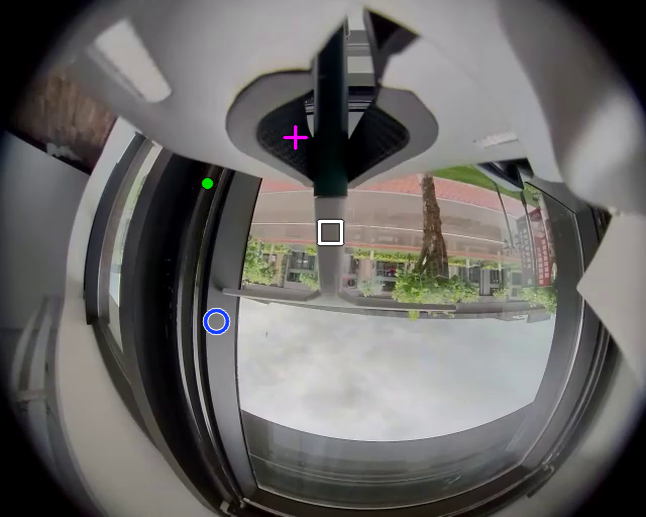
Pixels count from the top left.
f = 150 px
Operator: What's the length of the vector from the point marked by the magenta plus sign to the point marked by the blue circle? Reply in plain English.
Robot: The real-world distance between the point marked by the magenta plus sign and the point marked by the blue circle is approximately 18.7 cm.
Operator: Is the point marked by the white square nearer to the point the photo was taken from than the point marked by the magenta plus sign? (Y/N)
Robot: N
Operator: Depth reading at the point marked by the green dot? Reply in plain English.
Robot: The camera depth at the point marked by the green dot is 12.6 cm.
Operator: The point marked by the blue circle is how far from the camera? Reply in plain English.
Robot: The point marked by the blue circle appears at a camera distance of 14.4 cm.
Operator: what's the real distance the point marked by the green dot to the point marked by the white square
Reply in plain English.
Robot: distance from the point marked by the green dot to the point marked by the white square is roughly 14.8 cm
